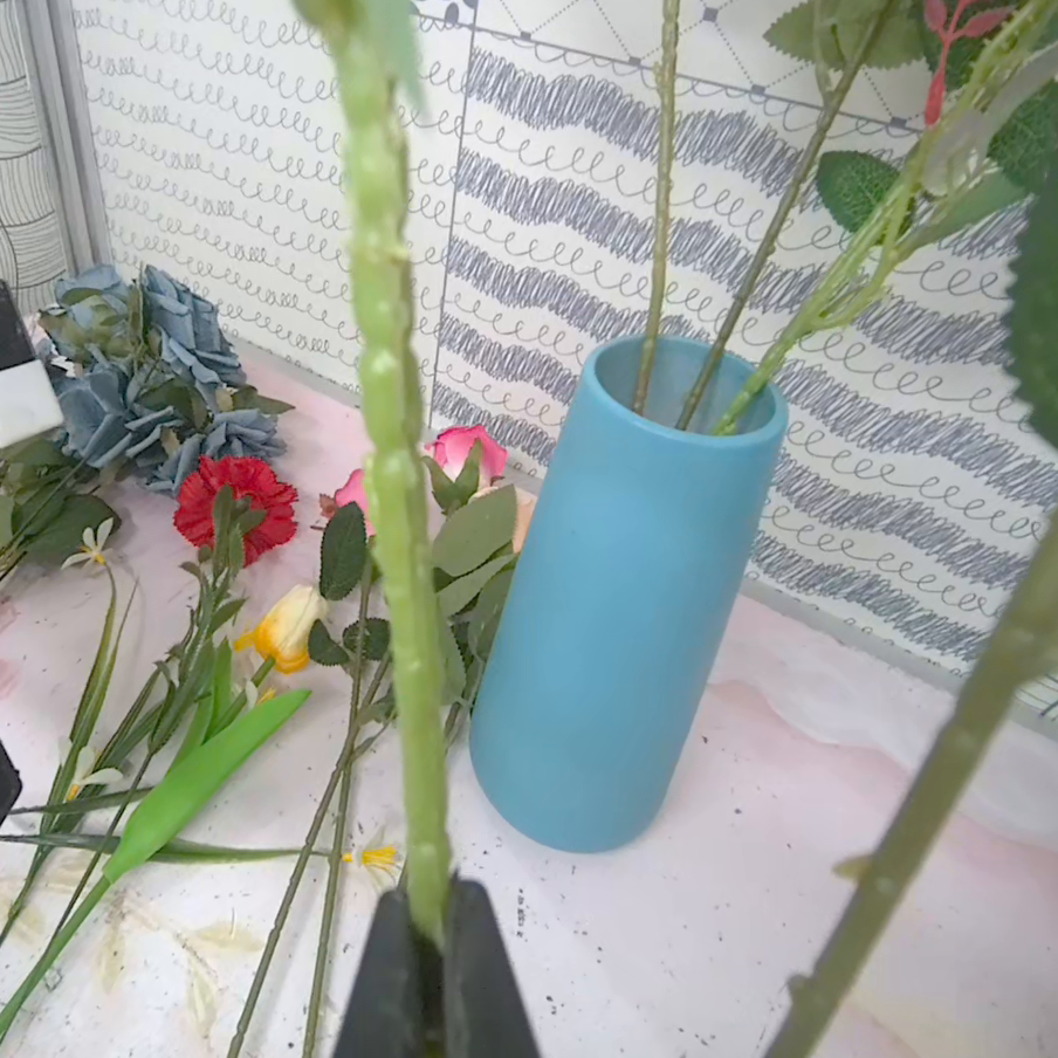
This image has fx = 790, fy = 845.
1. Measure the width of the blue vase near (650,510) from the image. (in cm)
approximately 8 cm
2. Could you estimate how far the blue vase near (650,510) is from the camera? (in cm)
approximately 26 cm
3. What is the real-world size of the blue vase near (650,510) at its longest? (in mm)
approximately 215 mm
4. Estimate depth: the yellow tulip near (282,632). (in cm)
approximately 41 cm
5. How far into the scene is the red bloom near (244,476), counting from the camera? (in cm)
approximately 46 cm
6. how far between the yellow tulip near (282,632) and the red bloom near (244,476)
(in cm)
approximately 10 cm
